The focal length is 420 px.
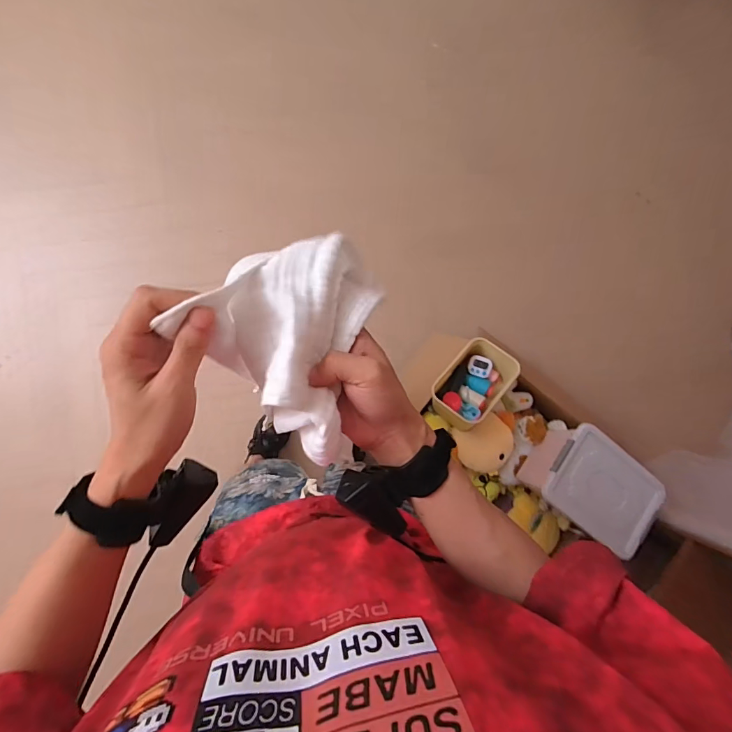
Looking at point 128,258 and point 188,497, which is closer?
point 188,497

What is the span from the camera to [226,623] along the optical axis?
0.881 feet

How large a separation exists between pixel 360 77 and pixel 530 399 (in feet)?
4.481

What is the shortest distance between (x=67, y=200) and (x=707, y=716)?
2.129m

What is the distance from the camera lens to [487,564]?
0.358 m

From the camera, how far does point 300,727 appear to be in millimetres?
195

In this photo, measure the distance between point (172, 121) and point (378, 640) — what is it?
1.764 meters

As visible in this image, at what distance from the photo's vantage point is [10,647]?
274 millimetres

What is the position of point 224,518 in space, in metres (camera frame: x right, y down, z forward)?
(-0.213, 0.230, 0.630)

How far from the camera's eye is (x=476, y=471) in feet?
4.246

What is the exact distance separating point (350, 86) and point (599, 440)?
5.106ft

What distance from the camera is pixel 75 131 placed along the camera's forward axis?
5.398 feet

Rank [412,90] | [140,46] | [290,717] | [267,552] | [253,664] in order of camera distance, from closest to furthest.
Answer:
[290,717] < [253,664] < [267,552] < [140,46] < [412,90]

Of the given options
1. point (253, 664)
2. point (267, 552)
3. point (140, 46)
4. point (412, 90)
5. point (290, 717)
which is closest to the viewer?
point (290, 717)

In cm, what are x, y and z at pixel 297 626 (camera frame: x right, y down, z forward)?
(-4.3, 16.2, 26.1)

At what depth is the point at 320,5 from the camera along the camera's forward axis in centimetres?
134.0

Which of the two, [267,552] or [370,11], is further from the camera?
[370,11]

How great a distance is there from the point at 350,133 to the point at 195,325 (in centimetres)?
175.3

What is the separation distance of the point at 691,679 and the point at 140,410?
1.157 feet

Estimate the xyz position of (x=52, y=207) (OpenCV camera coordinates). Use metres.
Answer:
(-1.219, -0.616, 1.630)

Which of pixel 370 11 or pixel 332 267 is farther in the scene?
pixel 370 11

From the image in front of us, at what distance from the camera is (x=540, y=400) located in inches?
54.91

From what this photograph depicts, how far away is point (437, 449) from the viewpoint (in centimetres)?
35.4
